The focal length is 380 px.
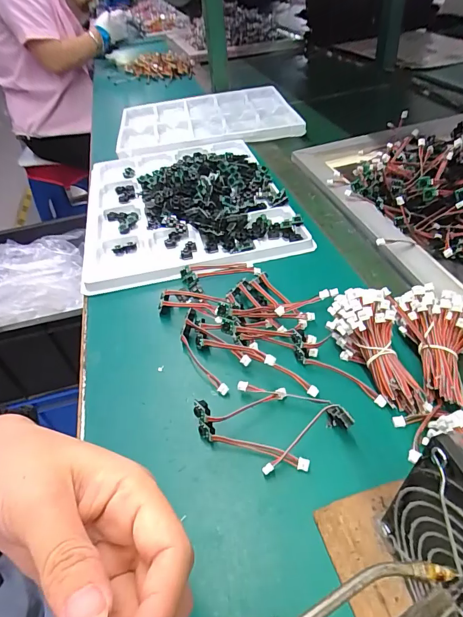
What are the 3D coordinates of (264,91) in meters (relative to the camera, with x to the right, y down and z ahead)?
(0.079, -0.523, 0.921)

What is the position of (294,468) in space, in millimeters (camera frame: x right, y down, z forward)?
(46, 118, 280)

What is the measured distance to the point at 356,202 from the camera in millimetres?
526

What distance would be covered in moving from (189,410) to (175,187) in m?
0.368

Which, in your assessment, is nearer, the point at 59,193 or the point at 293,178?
the point at 293,178

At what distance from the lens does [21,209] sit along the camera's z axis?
2.208 meters

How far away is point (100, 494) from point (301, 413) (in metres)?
0.193

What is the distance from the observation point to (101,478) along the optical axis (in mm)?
161

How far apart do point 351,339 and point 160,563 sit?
9.88 inches

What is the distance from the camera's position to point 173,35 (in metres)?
1.620

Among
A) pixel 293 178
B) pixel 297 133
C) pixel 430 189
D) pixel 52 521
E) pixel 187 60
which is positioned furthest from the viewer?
pixel 187 60

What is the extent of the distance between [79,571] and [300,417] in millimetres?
214

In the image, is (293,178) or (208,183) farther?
(293,178)

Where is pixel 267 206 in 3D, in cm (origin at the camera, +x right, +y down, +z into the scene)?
(5.1, -14.6, 54.4)

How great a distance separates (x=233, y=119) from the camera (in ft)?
2.768

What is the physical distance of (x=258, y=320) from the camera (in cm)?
37.8

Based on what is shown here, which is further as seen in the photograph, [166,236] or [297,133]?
[297,133]

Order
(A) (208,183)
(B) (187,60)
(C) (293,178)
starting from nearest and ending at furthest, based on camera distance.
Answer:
1. (A) (208,183)
2. (C) (293,178)
3. (B) (187,60)

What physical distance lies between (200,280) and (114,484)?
29.9cm

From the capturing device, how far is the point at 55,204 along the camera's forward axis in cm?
178.3

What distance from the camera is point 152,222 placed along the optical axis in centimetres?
53.8

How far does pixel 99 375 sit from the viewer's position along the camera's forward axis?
1.174 feet

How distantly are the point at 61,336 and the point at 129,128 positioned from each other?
467 mm
